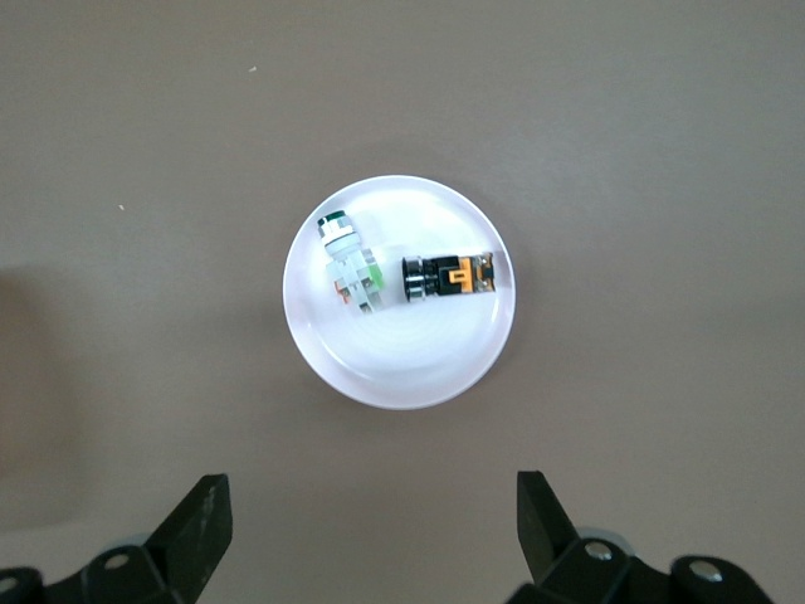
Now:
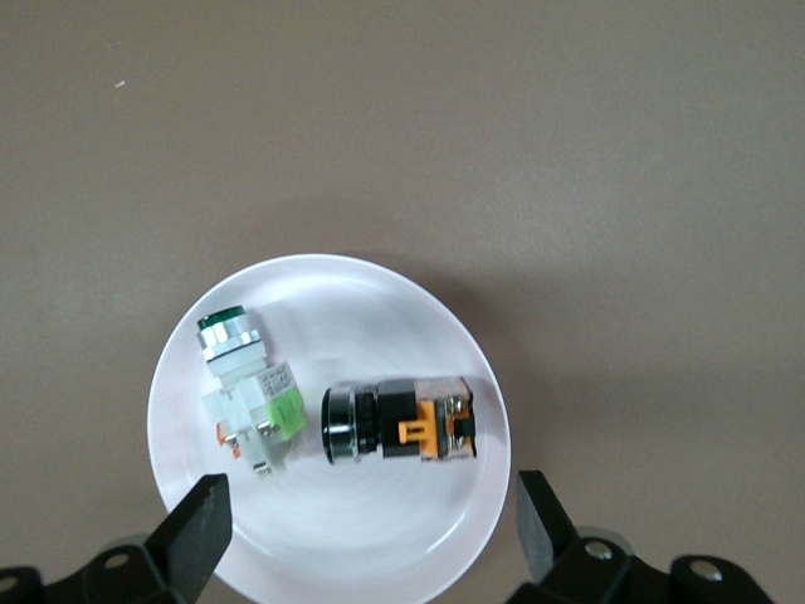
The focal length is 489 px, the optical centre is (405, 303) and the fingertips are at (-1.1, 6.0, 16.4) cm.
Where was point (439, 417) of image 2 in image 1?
[473, 267]
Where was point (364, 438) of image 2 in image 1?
[428, 284]
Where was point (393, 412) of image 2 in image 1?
[445, 266]
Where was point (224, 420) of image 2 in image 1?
[340, 278]
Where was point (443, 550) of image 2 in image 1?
[474, 357]
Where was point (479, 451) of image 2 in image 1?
[496, 295]
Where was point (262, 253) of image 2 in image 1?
[354, 177]
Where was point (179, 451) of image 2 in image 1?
[301, 309]
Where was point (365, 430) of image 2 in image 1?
[429, 279]
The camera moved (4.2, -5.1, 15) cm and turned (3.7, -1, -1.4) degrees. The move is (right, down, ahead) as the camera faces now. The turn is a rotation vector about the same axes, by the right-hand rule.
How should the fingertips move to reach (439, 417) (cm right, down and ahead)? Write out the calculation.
Match in image 1: (473, 267)
Lens distortion: small
With the camera's turn undone = (473, 267) rotated by (-3.7, 1, 1.4) degrees = (482, 300)
Parallax in y = 300 - 417 = -117 px
Pixels from centre = 300 - 303 = -3 px
Depth = (focal length · move down - pixels from centre · move ahead) / parallax = (489 · (-5.1) - (-3) · 15) / (-117) = (-2493.9 - (-45)) / (-117) = -2448.9 / (-117) = 20.9 cm
Right of the camera = (x - centre x) · depth / focal length = (439 - 405) · 20.9 / 489 = 1.5 cm
Down from the camera = (y - centre y) · depth / focal length = (417 - 303) · 20.9 / 489 = 4.9 cm
Offset = (right, down, depth) - fingertips = (1.5, 4.9, 20.9) - (-1.1, 6.0, 16.4) = (2.6, -1.1, 4.5) cm
Between the fingers? no
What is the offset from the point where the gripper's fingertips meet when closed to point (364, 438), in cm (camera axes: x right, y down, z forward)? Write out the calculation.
Match in image 1: (428, 284)
Lens distortion: small
With the camera's turn undone = (428, 284) rotated by (-3.7, 1, 1.4) degrees = (437, 316)
Parallax in y = 316 - 438 = -122 px
Pixels from centre = 316 - 303 = 13 px
Depth = (focal length · move down - pixels from centre · move ahead) / parallax = (489 · (-5.1) - 13 · 15) / (-122) = (-2493.9 - 195) / (-122) = -2688.9 / (-122) = 22.0 cm
Right of the camera = (x - centre x) · depth / focal length = (364 - 405) · 22.0 / 489 = -1.8 cm
Down from the camera = (y - centre y) · depth / focal length = (438 - 303) · 22.0 / 489 = 6.1 cm
Offset = (right, down, depth) - fingertips = (-1.8, 6.1, 22.0) - (-1.1, 6.0, 16.4) = (-0.7, 0.1, 5.6) cm
Between the fingers? no
